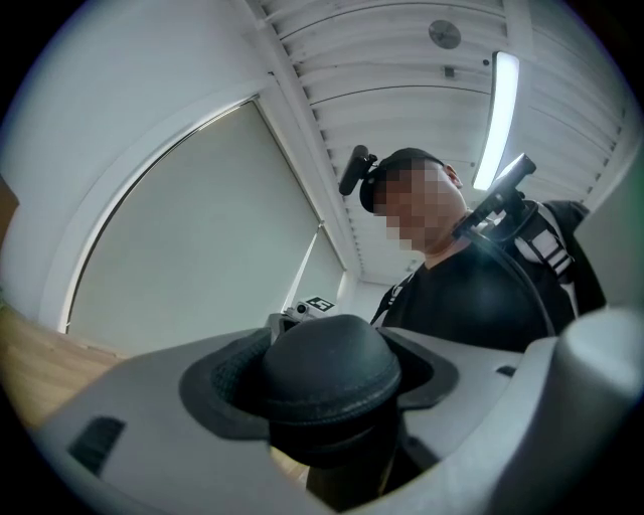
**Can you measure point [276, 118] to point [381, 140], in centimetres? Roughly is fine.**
100 cm.

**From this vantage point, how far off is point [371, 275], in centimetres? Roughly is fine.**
362 cm.

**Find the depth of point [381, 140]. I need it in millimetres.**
1207 mm.

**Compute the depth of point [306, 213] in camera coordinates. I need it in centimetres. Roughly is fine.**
176 cm.

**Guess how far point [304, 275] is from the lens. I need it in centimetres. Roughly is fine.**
185 cm.

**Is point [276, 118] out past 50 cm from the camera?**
Yes.

